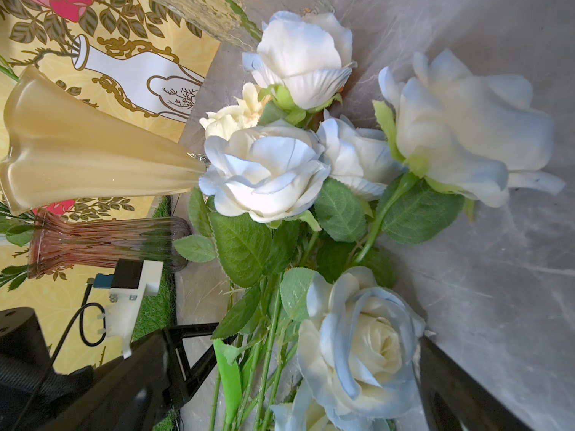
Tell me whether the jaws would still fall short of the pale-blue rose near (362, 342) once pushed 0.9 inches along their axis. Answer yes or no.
Yes.

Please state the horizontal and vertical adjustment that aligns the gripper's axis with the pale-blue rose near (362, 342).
Go 0.043 metres right and 0.043 metres down.

